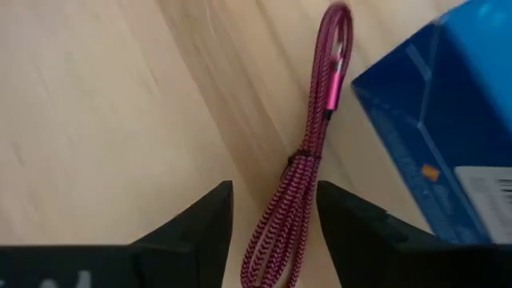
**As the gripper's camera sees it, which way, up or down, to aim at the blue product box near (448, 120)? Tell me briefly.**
Up, as the camera sees it.

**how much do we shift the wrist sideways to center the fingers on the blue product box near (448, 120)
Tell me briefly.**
About 0.066 m right, I think.

